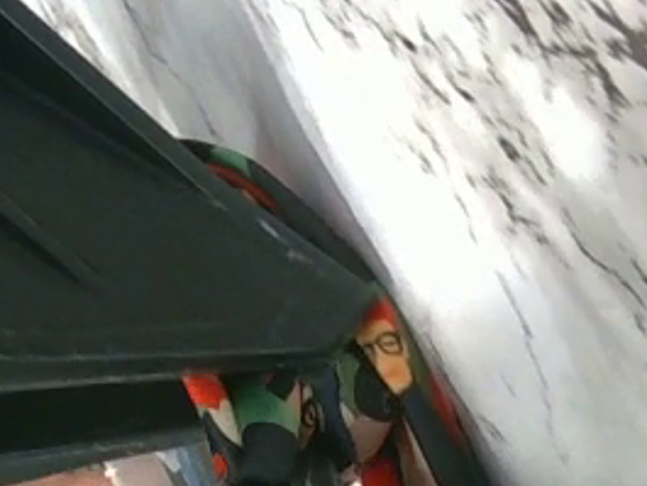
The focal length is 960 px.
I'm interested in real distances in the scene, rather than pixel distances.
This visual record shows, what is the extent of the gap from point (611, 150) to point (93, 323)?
0.239 ft

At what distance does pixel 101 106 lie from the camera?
5.49 inches

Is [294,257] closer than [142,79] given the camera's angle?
Yes

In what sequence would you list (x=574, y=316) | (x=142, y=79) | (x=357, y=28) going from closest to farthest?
(x=574, y=316) < (x=357, y=28) < (x=142, y=79)

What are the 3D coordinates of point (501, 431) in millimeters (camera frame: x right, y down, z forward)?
(23, 25, 123)

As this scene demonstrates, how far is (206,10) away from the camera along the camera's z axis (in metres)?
0.172

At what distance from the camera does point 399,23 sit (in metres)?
0.112

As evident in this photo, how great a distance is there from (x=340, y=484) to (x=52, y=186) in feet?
0.192

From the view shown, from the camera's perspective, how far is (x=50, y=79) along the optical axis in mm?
142

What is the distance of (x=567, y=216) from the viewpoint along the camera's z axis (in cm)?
9.4

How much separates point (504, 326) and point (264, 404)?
3.9cm

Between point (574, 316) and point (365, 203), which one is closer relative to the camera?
point (574, 316)

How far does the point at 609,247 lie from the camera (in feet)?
0.295

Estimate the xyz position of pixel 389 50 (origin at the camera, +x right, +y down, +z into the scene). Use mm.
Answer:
(8, -22, 116)

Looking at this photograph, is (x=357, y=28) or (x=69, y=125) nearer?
(x=357, y=28)

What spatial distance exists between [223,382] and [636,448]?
63 millimetres

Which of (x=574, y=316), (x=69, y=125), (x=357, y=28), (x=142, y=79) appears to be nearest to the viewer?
(x=574, y=316)

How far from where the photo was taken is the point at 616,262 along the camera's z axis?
0.089 meters

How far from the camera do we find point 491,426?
0.410 feet

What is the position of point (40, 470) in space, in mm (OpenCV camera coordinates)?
(-50, 40, 166)

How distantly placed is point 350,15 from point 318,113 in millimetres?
22

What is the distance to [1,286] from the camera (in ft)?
0.423

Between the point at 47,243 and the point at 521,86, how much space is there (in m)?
0.069
